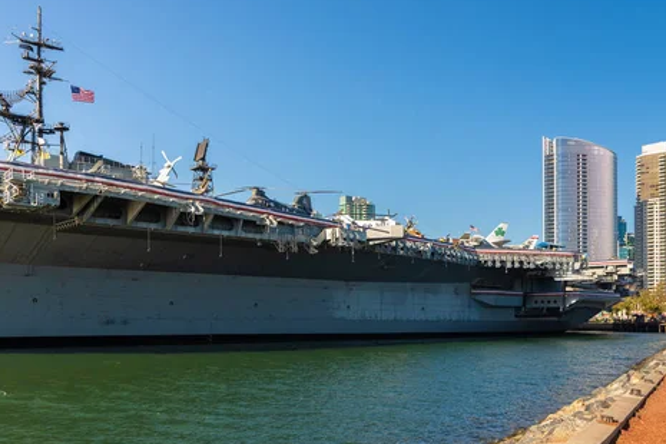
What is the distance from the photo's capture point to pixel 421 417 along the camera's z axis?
12.1 m

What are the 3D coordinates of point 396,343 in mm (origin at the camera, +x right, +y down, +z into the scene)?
(3384, 6519, 32312)

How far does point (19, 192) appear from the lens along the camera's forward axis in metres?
17.2

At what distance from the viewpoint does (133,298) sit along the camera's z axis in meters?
23.8

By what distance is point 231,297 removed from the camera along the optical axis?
2671cm

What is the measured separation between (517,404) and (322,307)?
56.1 feet

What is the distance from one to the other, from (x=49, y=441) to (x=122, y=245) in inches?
549

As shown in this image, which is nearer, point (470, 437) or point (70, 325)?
point (470, 437)

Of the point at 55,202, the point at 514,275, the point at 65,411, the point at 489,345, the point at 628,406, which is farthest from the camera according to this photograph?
the point at 514,275

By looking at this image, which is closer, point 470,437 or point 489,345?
point 470,437

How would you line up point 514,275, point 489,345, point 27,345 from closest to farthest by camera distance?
point 27,345, point 489,345, point 514,275

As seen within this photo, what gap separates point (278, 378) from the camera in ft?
55.2

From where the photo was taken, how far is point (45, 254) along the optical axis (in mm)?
21485

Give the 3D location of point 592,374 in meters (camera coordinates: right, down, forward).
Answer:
(8.66, 5.10, 20.18)

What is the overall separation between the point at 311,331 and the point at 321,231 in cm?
616

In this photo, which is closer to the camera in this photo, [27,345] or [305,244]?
[27,345]

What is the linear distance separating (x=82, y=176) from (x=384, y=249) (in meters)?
14.3

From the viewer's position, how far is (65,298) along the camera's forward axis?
72.6 feet

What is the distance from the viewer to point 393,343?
3218 centimetres

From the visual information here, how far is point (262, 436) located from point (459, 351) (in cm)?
1928

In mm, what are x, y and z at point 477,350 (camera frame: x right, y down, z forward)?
(6956, 6180, 28987)

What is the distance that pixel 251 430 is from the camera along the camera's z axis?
34.7 feet

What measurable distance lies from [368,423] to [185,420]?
3474mm
